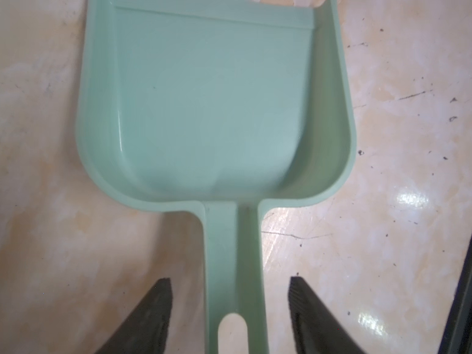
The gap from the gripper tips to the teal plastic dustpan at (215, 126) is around 0.085 m.
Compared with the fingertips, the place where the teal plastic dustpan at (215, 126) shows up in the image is higher.
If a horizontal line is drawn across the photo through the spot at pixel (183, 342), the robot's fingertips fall above it.
